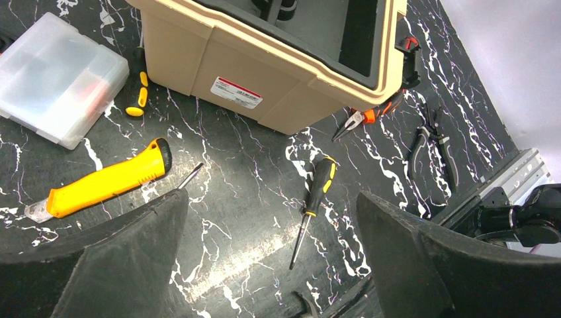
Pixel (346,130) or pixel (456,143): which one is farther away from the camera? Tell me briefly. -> Pixel (456,143) is more distant.
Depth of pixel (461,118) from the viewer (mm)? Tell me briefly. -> Around 581mm.
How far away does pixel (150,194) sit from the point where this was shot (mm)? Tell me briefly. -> I'd say 319mm.
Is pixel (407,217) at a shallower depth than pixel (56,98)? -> Yep
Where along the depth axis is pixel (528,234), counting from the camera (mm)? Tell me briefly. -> 435mm from the camera.
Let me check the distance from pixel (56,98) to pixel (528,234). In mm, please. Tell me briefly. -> approx 644mm
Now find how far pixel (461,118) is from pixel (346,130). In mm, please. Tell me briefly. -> It's about 308mm.
